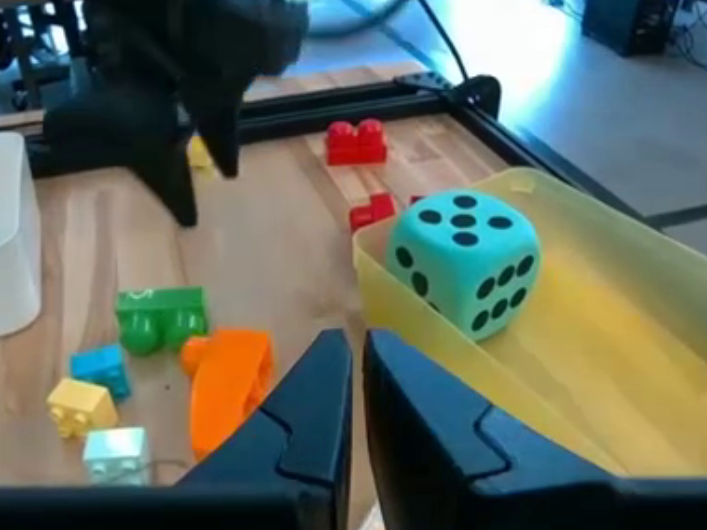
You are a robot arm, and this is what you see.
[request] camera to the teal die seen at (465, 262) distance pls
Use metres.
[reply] 0.391 metres.
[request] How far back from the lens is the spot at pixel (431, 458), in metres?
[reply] 0.072 metres.
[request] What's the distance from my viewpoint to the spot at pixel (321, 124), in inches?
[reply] 27.8 inches.
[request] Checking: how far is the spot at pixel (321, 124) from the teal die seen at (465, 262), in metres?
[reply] 0.371 metres.
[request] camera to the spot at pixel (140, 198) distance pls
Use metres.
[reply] 0.592 metres.
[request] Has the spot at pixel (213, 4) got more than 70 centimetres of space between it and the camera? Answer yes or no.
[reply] No.
